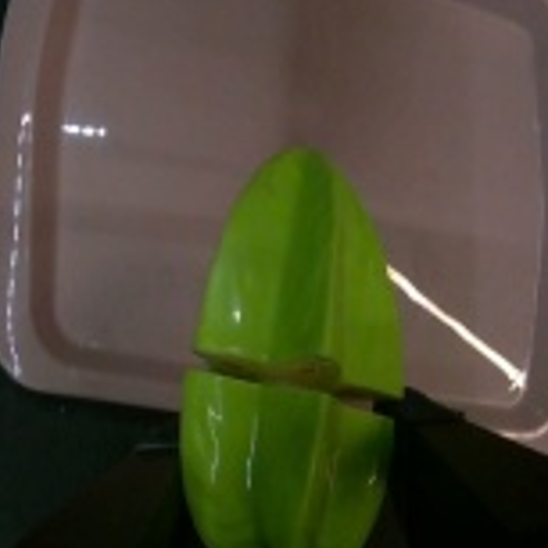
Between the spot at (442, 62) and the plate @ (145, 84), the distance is 109 millimetres.
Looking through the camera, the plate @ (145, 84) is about 187 millimetres away.
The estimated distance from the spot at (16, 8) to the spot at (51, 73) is 16 millimetres.
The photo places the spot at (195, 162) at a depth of 188 millimetres.
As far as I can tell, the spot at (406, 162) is 206 millimetres from the camera.
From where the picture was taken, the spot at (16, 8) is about 170 millimetres away.
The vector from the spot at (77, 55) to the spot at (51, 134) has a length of 21 millimetres.
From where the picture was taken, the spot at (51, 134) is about 175 millimetres away.
